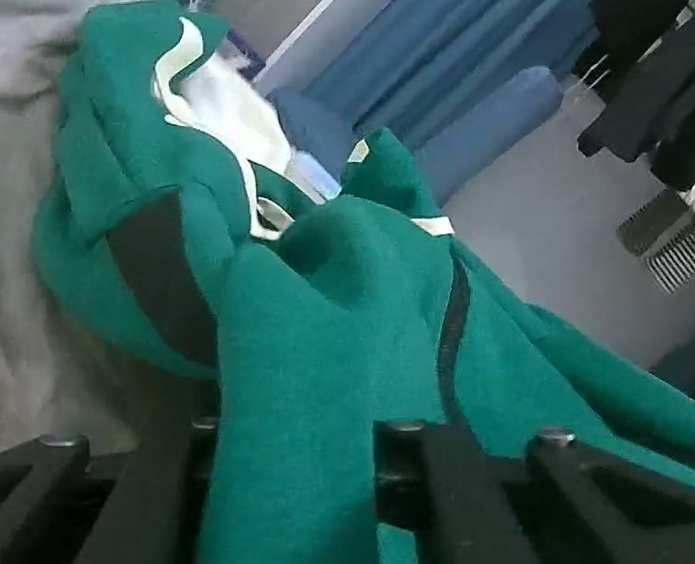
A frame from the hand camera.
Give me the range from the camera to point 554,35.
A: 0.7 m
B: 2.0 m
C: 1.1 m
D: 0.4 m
B

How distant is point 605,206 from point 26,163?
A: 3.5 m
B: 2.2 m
B

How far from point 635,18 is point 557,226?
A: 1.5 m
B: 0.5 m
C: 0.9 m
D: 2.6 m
C

